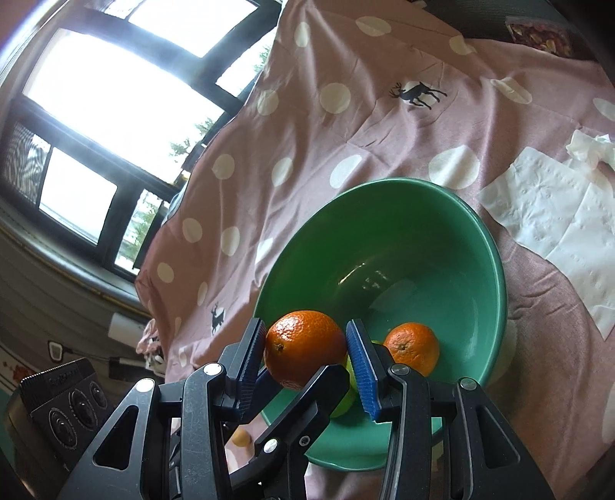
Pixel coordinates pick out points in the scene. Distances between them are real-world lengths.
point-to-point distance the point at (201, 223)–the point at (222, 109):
766 mm
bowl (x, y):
(495, 260)
